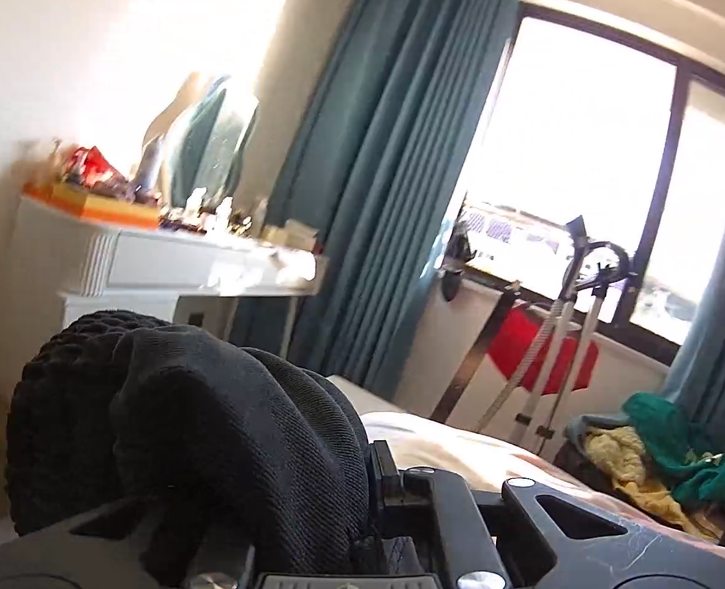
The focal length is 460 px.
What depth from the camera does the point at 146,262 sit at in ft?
3.412

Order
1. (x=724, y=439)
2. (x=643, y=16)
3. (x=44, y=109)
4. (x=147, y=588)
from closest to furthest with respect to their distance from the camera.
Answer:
(x=147, y=588) → (x=44, y=109) → (x=724, y=439) → (x=643, y=16)

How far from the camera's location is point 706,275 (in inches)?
61.16

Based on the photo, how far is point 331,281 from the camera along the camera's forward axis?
1.979m

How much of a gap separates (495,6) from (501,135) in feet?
2.083

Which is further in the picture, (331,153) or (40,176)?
(331,153)

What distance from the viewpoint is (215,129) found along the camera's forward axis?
1.505 metres

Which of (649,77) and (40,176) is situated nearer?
(40,176)

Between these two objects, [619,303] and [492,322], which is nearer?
[492,322]

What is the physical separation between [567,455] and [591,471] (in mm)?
123

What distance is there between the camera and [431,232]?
71.49 inches

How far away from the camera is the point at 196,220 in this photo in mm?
1485

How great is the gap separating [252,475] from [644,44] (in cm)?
248.2

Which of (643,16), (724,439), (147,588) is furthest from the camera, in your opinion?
(643,16)

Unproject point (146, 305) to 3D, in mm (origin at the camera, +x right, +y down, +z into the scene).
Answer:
(-552, 19, 1082)

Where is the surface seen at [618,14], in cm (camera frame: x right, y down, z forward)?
(117.8, -133.7, 158.3)

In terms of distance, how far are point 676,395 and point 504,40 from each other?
1.626 m

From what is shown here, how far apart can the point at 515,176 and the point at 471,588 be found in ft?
6.994

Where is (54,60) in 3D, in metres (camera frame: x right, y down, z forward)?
(-0.840, -0.683, 0.939)

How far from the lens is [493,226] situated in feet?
6.657

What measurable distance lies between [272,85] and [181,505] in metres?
1.945

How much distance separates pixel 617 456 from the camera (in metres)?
1.300

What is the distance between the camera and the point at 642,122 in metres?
1.715
